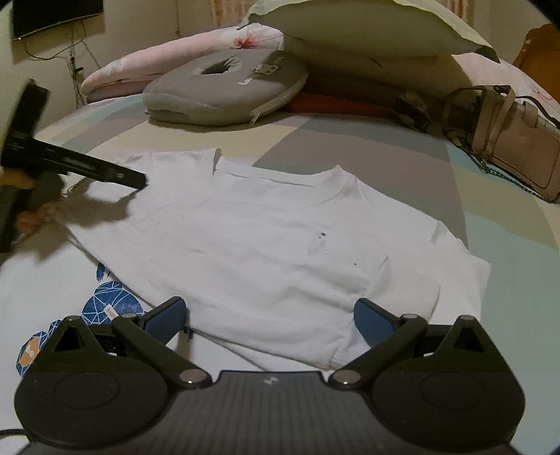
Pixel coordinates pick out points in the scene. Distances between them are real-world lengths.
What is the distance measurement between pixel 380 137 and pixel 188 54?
0.607m

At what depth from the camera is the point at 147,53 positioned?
26.36 inches

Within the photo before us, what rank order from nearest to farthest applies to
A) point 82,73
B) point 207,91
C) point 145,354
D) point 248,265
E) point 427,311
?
point 145,354, point 427,311, point 248,265, point 207,91, point 82,73

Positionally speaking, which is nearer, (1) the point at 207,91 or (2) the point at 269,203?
(2) the point at 269,203

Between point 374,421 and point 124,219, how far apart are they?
253mm

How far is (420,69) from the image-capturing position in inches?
14.76

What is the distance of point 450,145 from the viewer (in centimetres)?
34.9

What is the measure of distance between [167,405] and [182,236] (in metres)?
0.168

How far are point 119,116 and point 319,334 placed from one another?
0.722 metres

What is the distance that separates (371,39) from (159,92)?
39.9 centimetres

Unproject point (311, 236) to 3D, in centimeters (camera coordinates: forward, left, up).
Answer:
(19.2, -3.1, 0.4)

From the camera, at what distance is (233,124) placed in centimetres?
39.7

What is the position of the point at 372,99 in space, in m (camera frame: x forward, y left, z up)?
(0.480, -0.225, 0.312)

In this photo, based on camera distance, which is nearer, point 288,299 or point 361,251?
point 288,299

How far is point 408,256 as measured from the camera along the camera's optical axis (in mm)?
170

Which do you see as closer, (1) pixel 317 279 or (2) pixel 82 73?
(1) pixel 317 279

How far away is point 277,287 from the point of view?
15.9 centimetres

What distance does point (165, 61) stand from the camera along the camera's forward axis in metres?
0.639

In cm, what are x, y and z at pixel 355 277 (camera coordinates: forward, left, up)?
(16.0, -5.5, -2.3)

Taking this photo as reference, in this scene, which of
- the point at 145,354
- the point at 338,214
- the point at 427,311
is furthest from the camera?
the point at 338,214

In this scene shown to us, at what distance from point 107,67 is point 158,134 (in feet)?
2.725

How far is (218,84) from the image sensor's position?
15.13 inches

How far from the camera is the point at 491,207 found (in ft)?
0.750
